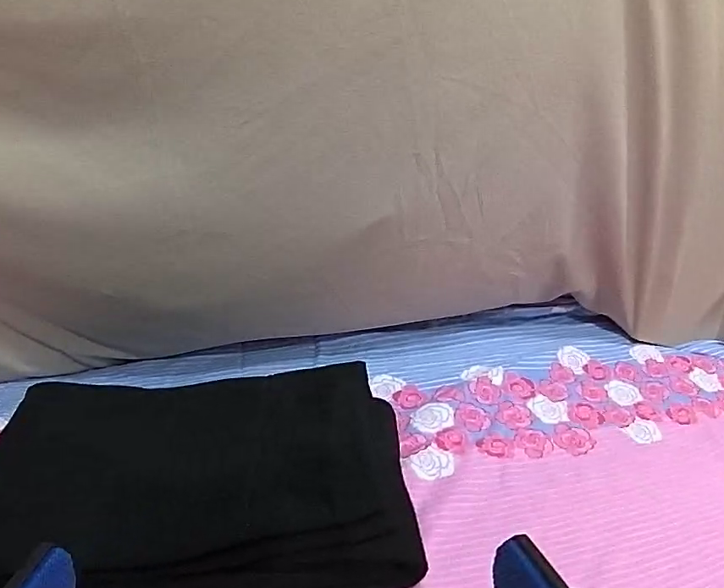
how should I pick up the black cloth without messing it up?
support it from below, keep folds together
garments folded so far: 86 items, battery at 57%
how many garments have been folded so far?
86 items
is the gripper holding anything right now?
no, nothing between the fingers
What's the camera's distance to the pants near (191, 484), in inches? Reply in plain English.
I'd estimate 11.0 inches.
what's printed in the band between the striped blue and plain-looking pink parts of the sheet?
pink and white roses
